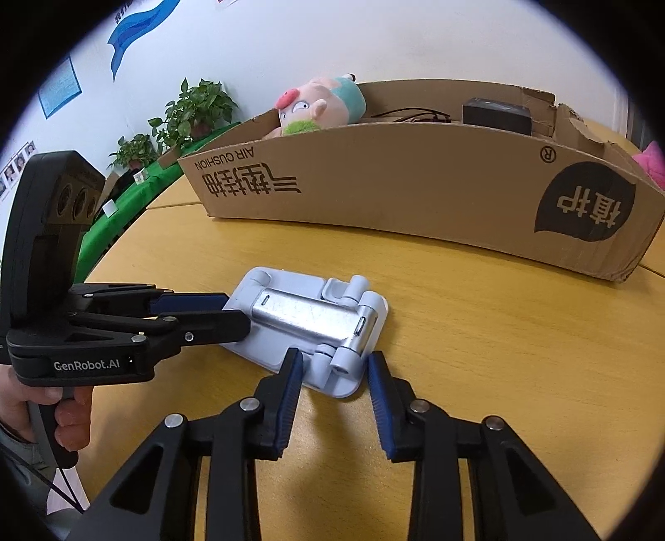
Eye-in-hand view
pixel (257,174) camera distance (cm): 20
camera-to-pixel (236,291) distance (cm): 16
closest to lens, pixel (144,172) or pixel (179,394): pixel (179,394)
